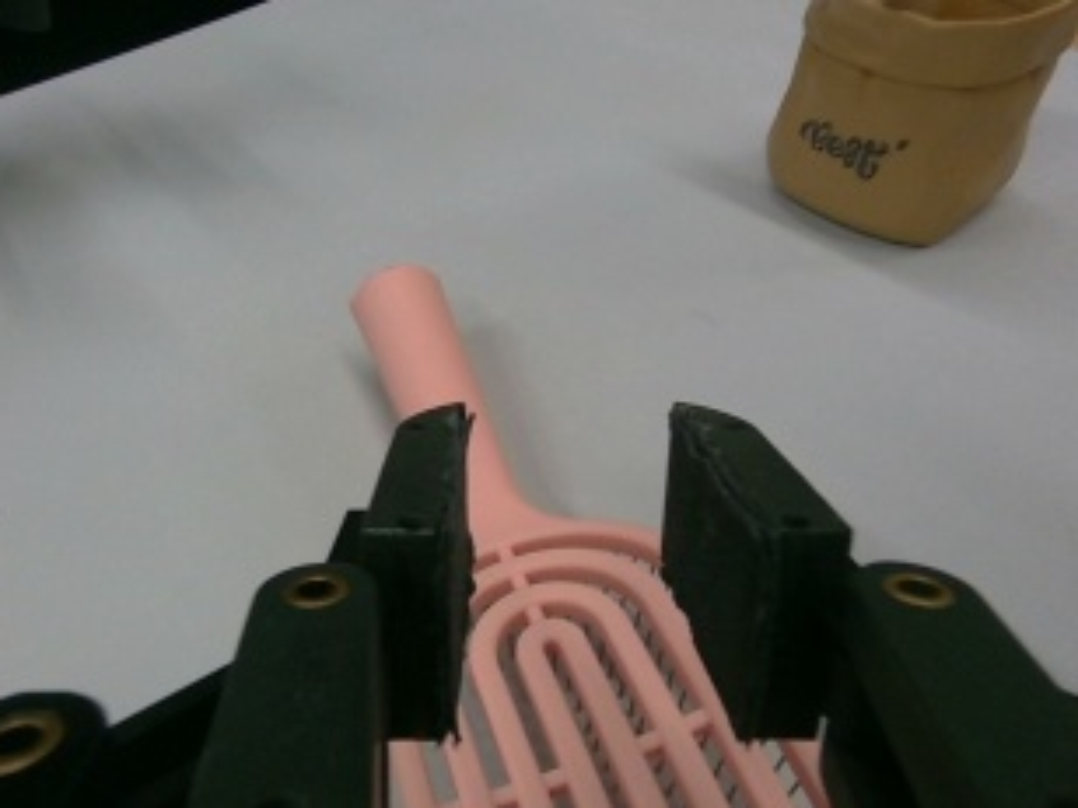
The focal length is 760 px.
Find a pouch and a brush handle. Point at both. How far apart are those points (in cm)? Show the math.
Pouch: pixel (922, 71), depth ≈ 22.5 cm
Brush handle: pixel (404, 316), depth ≈ 22.7 cm
Offset in the image plane ≈ 17.0 cm
Depth offset = 22.7 − 22.5 = 0.2 cm
Total distance = √(offset in the image plane² + depth offset²) = √(17.0² + 0.2²) = 17.0 cm
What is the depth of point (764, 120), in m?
0.34
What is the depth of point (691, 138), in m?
0.34
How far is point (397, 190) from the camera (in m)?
0.34
